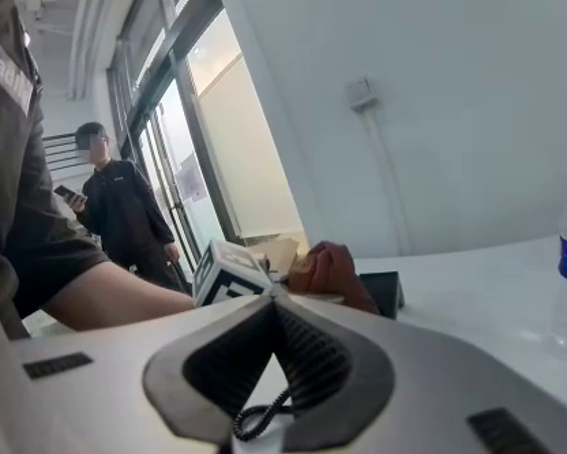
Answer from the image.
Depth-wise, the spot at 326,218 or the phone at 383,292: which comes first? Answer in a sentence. I'd say the phone at 383,292.
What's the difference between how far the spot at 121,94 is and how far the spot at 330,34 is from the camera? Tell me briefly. 1943 mm.
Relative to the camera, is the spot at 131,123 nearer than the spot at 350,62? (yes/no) no
